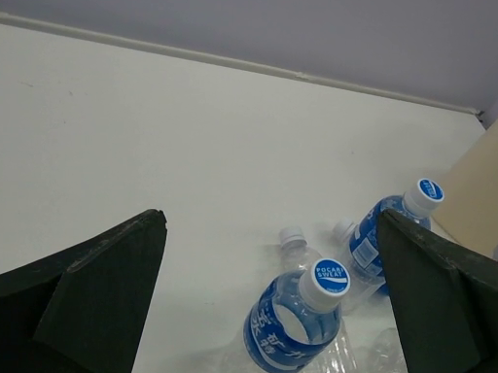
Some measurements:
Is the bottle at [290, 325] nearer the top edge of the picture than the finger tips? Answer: No.
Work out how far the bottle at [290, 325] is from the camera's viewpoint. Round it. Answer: About 26 cm from the camera.
